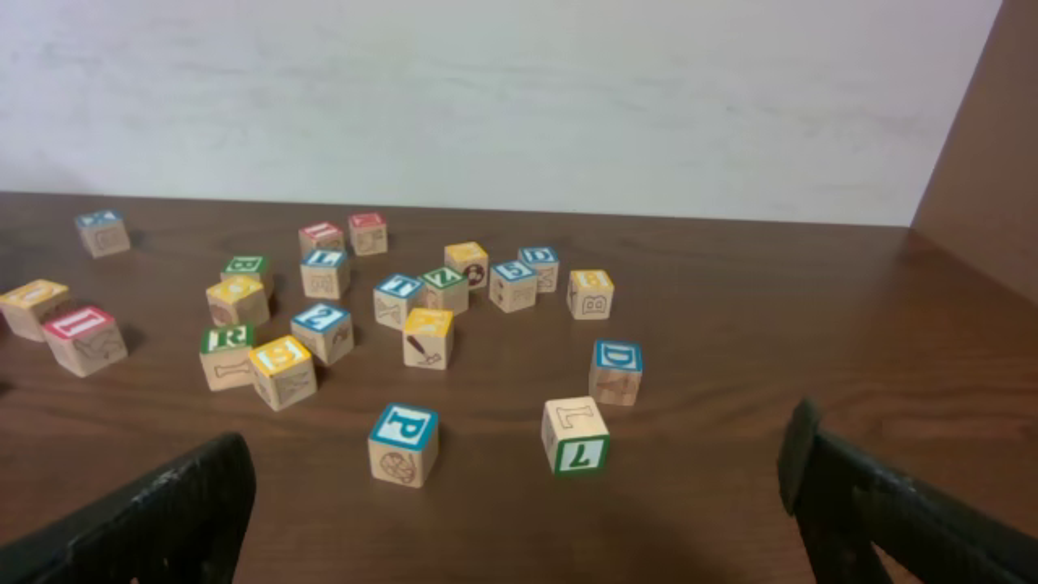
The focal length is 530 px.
I'd like to know the width of the yellow-faced cube seen at (x=430, y=323). Use cm. Number only.
Answer: 3.2
Tell me: the yellow-faced cube seen at (x=430, y=323) or the green-lettered cube seen at (x=574, y=435), which is nearer the camera?
Answer: green-lettered cube
Between the yellow-faced cube seen at (x=430, y=323) and the green-lettered cube seen at (x=574, y=435), how far is it? Use cm. Number only.
Answer: 13.2
